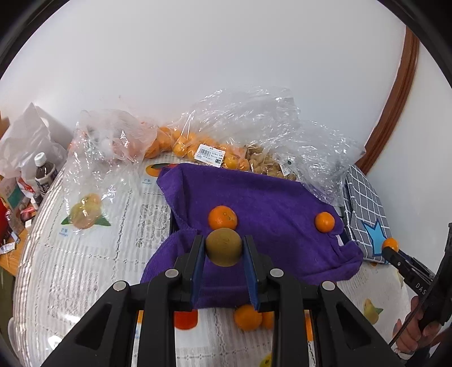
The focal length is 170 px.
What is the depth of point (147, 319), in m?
0.046
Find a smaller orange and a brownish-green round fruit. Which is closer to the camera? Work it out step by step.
Smaller orange: pixel (324, 221), depth ≈ 29.4 cm
Brownish-green round fruit: pixel (223, 242), depth ≈ 10.8 cm
Comparison: 10.8 < 29.4
Closer to the camera: brownish-green round fruit
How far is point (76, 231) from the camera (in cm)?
17.8
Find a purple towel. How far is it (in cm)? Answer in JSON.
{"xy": [275, 211], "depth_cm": 31.6}
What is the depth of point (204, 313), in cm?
16.8
